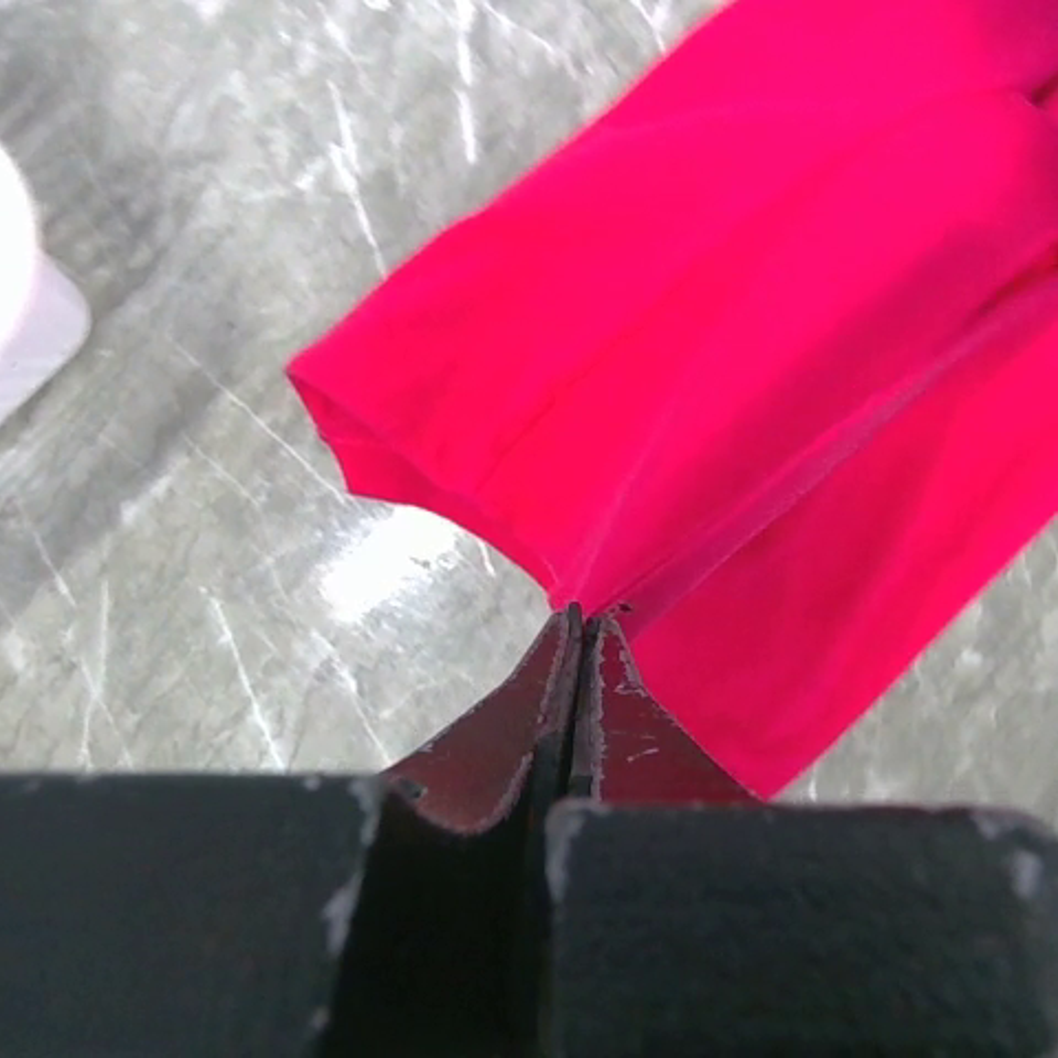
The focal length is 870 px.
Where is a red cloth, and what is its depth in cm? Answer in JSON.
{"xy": [642, 369], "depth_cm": 29.2}
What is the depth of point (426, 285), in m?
0.303
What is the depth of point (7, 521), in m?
0.311
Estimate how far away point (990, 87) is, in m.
0.301
